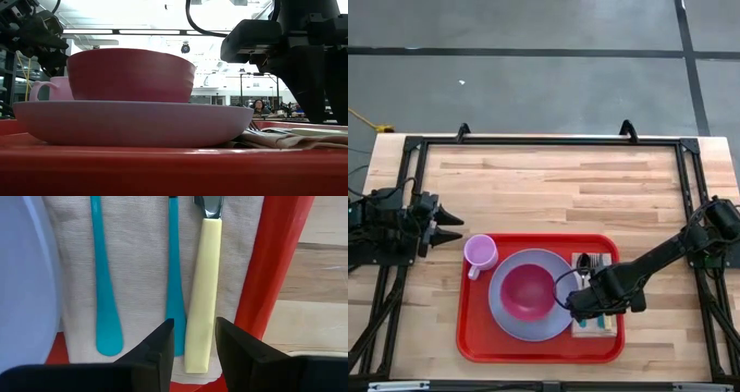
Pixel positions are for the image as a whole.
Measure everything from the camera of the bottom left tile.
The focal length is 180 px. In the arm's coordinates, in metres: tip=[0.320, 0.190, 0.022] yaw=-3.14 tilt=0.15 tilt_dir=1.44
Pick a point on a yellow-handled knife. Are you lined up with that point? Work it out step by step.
Yellow-handled knife: at (203, 299)
Where the gripper would land: (193, 314)
Error right in the picture ~ 0.006 m
Error up in the picture ~ 0.011 m
Picture right, in the arm's axes = (cos(yaw), sin(yaw)) = (cos(-3.14), sin(-3.14)) = (-1.000, -0.002)
Picture up, in the arm's axes = (-sin(yaw), cos(yaw)) = (0.002, -1.000)
Move = error right * picture right + error up * picture up = 0.006 * (-1.000, -0.002) + 0.011 * (0.002, -1.000) = (-0.006, -0.011) m
Goal = tip + move = (0.320, 0.190) + (-0.006, -0.011) = (0.314, 0.179) m
Distance to move = sqrt((-0.006)**2 + (-0.011)**2) = 0.013 m
Lined up (within 0.02 m)? 0.013 < 0.02, so yes
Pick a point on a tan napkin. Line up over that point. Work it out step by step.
Tan napkin: at (138, 260)
Where the gripper would land: (193, 314)
Error right in the picture ~ -0.035 m
Error up in the picture ~ 0.035 m
Picture right, in the arm's axes = (cos(yaw), sin(yaw)) = (cos(-3.14), sin(-3.14)) = (-1.000, -0.002)
Picture up, in the arm's axes = (-sin(yaw), cos(yaw)) = (0.002, -1.000)
Move = error right * picture right + error up * picture up = -0.035 * (-1.000, -0.002) + 0.035 * (0.002, -1.000) = (0.035, -0.035) m
Goal = tip + move = (0.320, 0.190) + (0.035, -0.035) = (0.355, 0.155) m
Distance to move = sqrt(0.035**2 + (-0.035)**2) = 0.049 m
Lined up before the move (within 0.02 m)? 0.049 >= 0.02, so no
